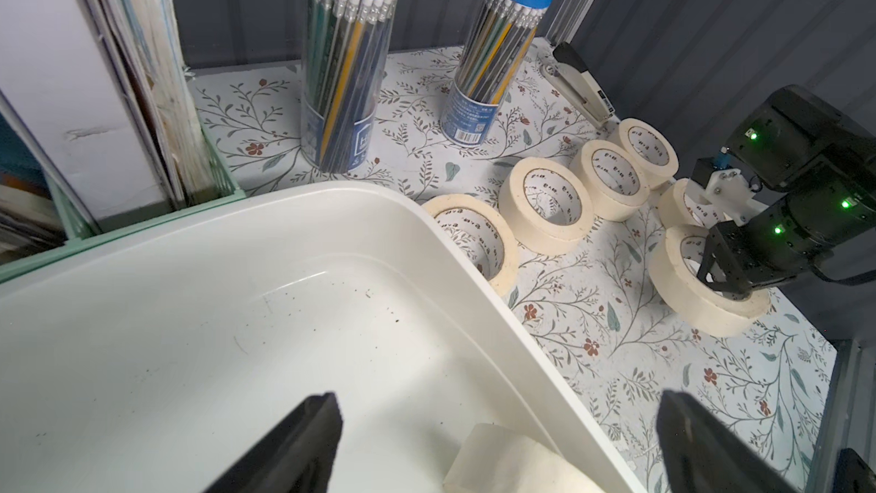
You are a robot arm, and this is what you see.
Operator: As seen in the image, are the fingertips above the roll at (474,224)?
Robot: no
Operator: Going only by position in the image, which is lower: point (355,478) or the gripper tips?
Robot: point (355,478)
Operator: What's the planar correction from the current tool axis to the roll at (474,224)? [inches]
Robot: 0.8 to the left, 4.4 down
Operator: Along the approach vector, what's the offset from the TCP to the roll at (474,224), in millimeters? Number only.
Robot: 285
